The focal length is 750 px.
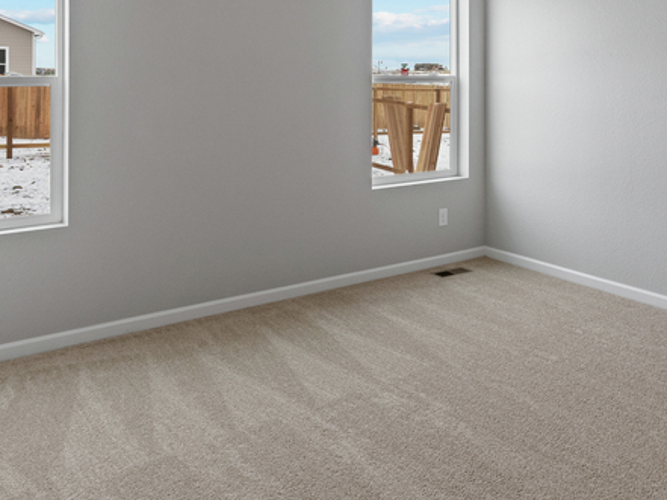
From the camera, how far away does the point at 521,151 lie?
5.01 m

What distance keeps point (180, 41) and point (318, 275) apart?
162cm

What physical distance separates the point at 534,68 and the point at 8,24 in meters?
3.14

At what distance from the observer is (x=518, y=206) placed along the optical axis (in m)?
5.10

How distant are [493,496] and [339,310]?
6.35 feet

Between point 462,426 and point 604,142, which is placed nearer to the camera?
point 462,426

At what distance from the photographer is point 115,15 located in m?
3.65

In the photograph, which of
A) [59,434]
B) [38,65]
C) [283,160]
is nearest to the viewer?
[59,434]

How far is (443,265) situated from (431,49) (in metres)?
1.49

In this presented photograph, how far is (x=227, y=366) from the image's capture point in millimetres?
3522

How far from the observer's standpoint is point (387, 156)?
195 inches

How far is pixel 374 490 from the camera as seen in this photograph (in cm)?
250

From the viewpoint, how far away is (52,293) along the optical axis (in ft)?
12.2

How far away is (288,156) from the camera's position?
4.38 m

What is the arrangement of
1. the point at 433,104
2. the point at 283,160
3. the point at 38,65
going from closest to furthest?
1. the point at 38,65
2. the point at 283,160
3. the point at 433,104

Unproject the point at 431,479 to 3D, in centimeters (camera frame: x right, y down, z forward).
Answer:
(33, 74, 255)

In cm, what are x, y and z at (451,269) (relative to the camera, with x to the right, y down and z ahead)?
(80, 12, 508)

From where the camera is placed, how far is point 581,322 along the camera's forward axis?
402 cm

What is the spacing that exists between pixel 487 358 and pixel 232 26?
2194 millimetres

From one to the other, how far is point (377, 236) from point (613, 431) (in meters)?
2.29

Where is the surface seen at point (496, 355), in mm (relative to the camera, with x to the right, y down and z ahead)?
(774, 489, 3595)

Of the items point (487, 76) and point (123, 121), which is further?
point (487, 76)
